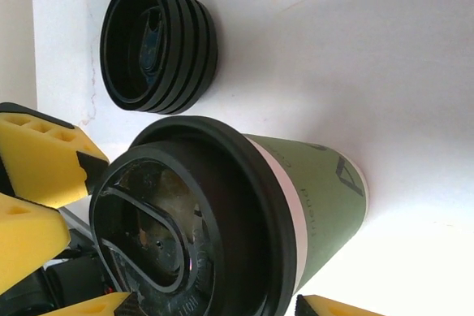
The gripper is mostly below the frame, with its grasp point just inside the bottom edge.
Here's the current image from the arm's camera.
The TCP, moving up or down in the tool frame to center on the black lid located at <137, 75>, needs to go 4.4 cm up.
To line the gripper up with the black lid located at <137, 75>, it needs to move 6.3 cm to the left.
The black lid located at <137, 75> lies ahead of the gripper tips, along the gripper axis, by 19.9 cm.
